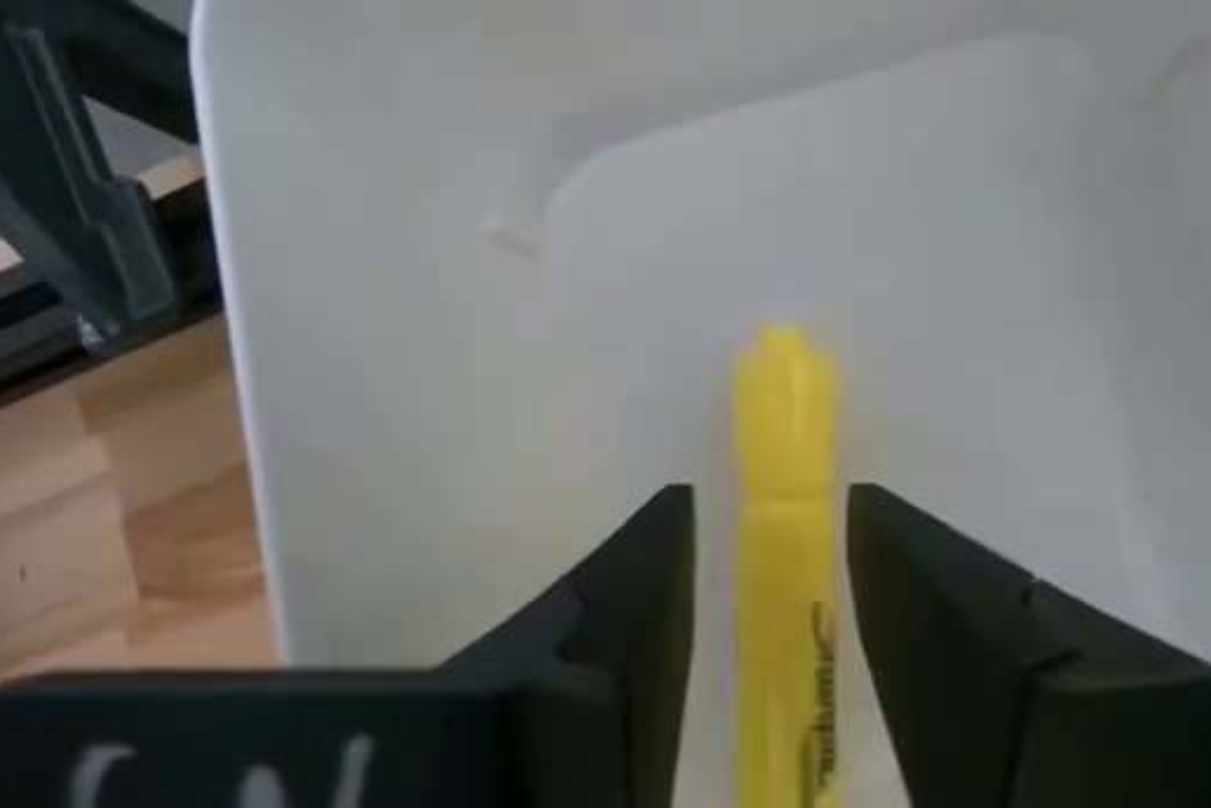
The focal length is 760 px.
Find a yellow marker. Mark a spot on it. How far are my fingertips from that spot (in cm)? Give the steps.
Where the fingertips would meet: at (778, 525), depth ~ 11.0 cm
Yellow marker: at (787, 503), depth ~ 11.6 cm
Ahead = object depth - fingertip depth = 11.6 - 11.0 = 0.6 cm
Right of the fingertips ~ 0.2 cm
Down from the fingertips ~ -0.2 cm
Total distance = sqrt(ahead**2 + right**2 + down**2) = sqrt(0.6**2 + 0.2**2 + (-0.2)**2) = 0.7 cm
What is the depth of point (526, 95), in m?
0.127
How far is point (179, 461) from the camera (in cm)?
17.2
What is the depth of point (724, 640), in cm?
14.4
